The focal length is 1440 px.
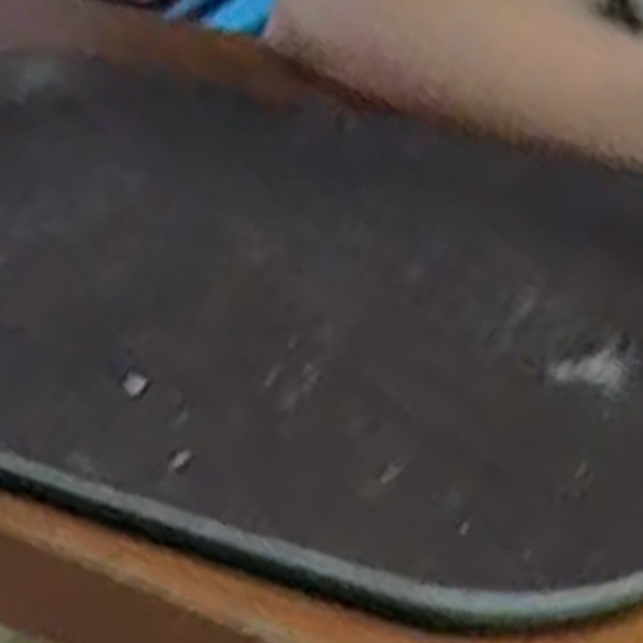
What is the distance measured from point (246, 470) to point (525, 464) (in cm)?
7.4

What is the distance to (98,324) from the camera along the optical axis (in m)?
0.44

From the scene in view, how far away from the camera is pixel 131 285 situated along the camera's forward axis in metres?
0.46

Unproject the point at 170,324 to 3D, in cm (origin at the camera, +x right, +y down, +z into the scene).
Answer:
(-4.6, 0.1, 44.0)

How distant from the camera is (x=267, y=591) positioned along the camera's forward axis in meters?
0.33

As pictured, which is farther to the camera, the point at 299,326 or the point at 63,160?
the point at 63,160

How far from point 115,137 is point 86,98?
0.144 ft

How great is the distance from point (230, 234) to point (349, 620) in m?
0.19

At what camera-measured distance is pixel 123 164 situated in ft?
1.77

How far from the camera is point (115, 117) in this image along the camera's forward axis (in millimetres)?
571

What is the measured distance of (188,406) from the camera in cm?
40.4

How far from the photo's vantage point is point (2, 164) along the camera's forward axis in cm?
53.0

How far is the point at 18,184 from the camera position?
52.0 cm

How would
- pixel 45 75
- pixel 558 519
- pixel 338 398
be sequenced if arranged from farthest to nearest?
pixel 45 75
pixel 338 398
pixel 558 519

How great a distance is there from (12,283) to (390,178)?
0.14 meters

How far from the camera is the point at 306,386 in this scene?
0.41 meters

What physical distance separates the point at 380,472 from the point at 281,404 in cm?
4.0

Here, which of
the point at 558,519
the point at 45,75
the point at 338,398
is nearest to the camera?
the point at 558,519

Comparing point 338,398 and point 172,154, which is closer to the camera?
point 338,398

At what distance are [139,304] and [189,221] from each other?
0.197 feet

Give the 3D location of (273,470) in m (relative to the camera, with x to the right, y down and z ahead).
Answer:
(-0.013, 0.040, 0.382)

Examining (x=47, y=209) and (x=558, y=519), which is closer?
(x=558, y=519)

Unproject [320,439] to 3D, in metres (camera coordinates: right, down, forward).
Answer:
(0.000, 0.032, 0.393)
